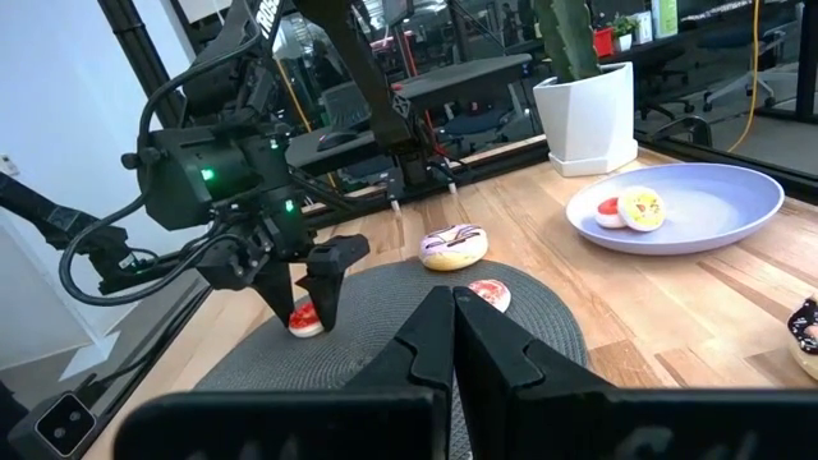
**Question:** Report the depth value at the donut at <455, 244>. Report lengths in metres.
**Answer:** approx. 0.47 m

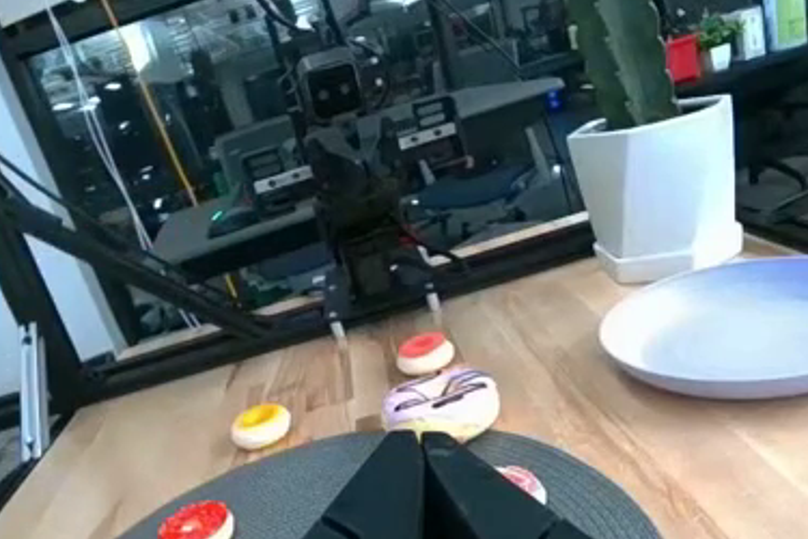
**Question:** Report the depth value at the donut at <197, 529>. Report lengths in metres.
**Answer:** approx. 0.43 m

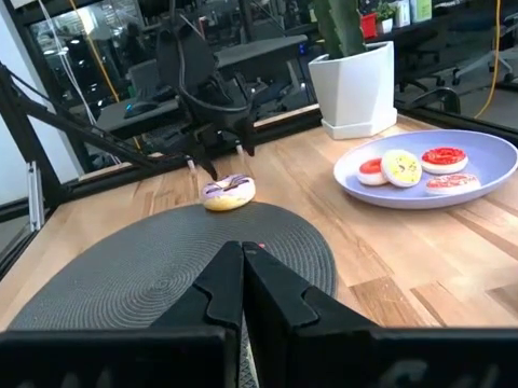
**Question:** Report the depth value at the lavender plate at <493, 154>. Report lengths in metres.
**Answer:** approx. 0.41 m

